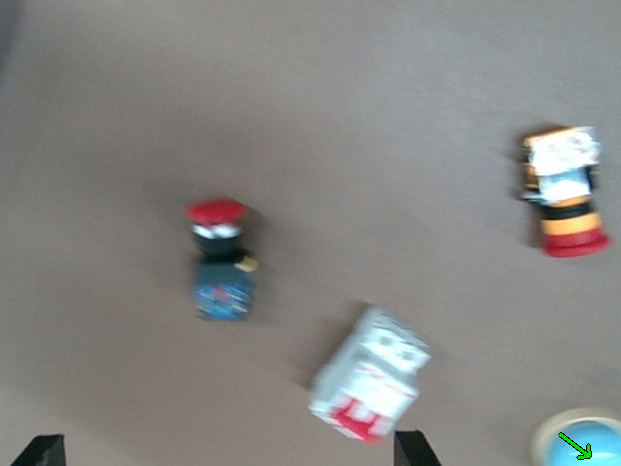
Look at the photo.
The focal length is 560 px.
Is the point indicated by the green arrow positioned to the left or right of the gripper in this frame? Right
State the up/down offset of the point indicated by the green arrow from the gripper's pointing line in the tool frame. Down 0.105 m
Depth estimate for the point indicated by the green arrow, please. Approx. 0.362 m
